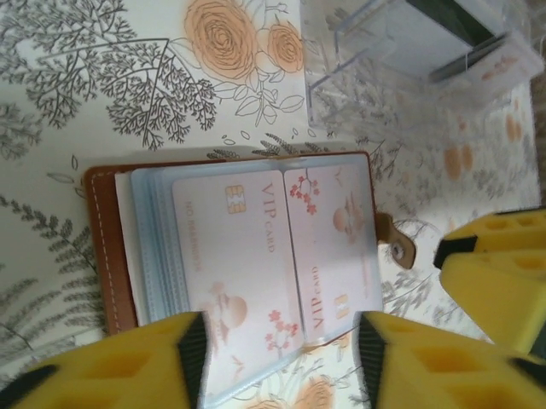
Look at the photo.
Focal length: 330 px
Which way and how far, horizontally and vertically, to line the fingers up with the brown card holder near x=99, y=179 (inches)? Left by 2.5 inches, up by 1.2 inches
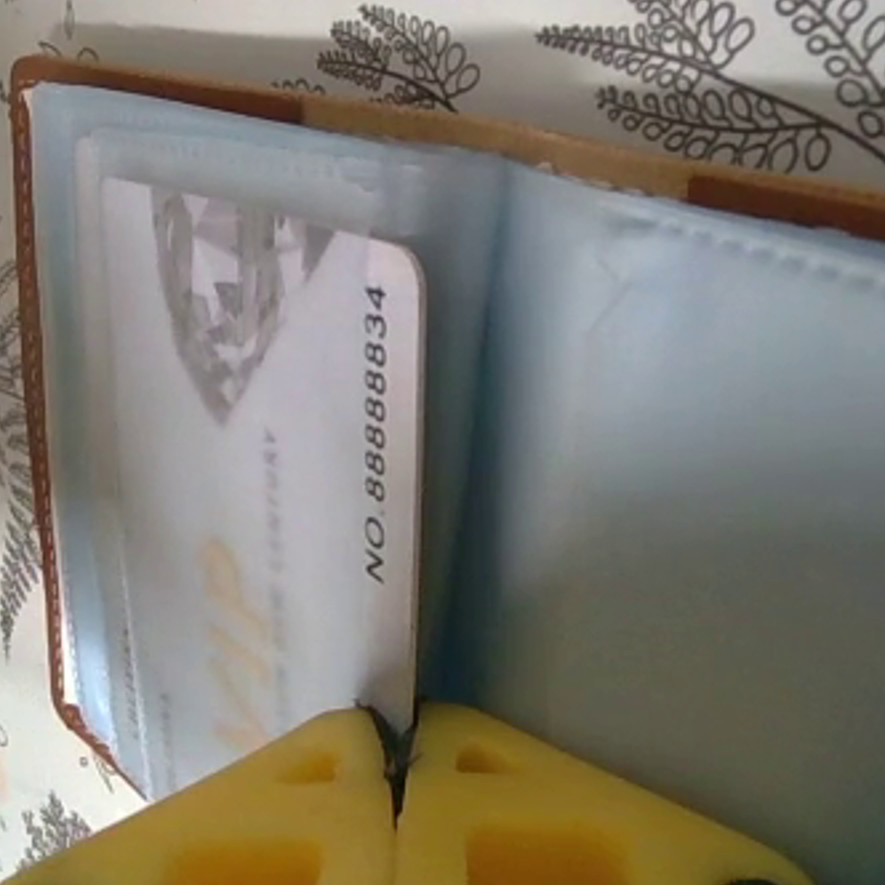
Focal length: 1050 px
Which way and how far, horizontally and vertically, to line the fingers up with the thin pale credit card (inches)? Left by 0.5 inches, up by 1.4 inches
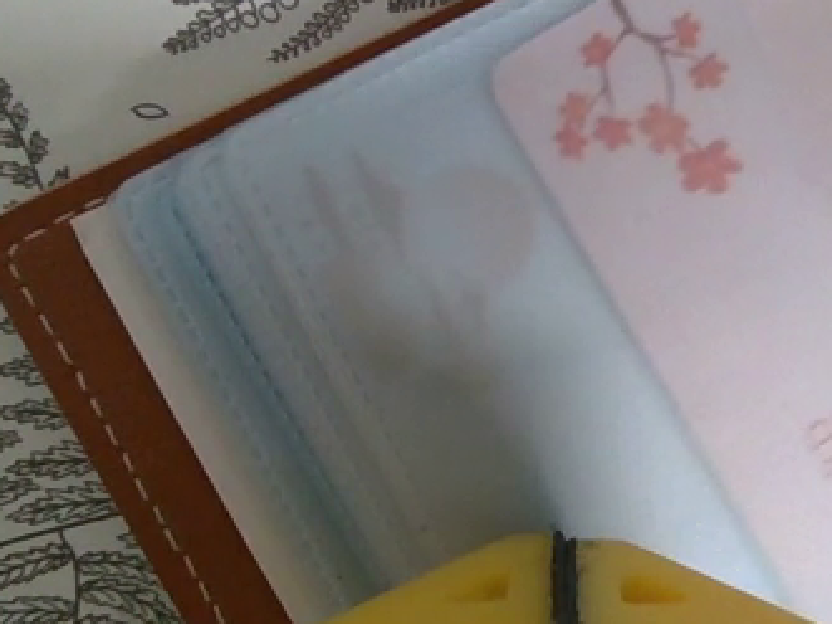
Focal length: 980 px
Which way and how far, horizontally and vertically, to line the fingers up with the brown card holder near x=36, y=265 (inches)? Left by 2.0 inches, up by 1.1 inches
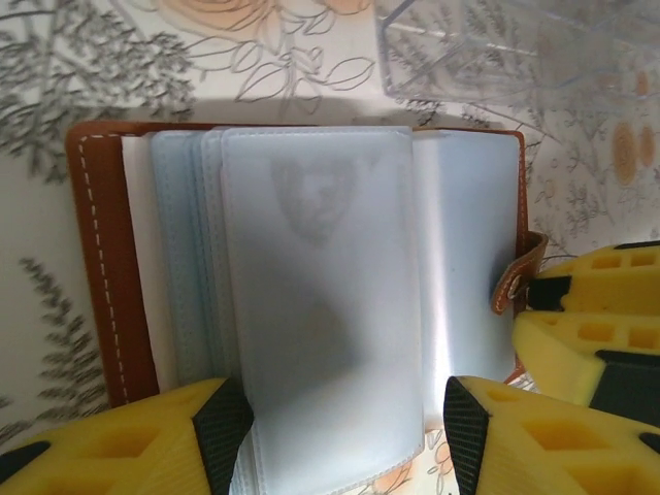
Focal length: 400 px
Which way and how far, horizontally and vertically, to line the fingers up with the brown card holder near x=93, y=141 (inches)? Left by 2.0 inches, up by 2.2 inches
